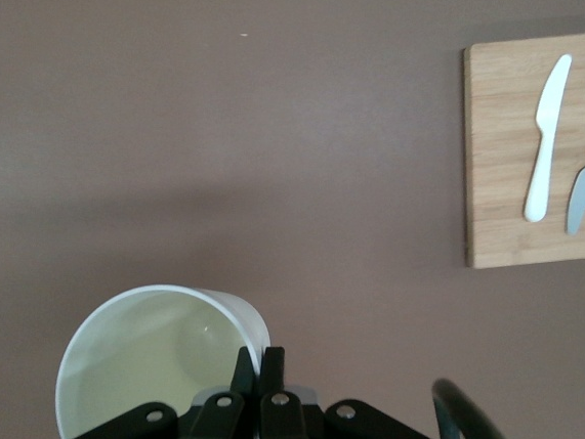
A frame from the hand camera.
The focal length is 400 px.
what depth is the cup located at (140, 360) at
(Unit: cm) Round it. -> Depth: 19 cm.
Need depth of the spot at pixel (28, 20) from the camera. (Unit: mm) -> It's roughly 389 mm from the lens.
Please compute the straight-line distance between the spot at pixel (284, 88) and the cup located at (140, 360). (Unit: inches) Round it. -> 12 in or so.
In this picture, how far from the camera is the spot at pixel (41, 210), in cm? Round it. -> Maybe 42 cm.
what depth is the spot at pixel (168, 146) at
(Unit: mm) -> 415 mm, roughly.
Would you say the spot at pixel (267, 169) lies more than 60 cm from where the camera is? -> No.
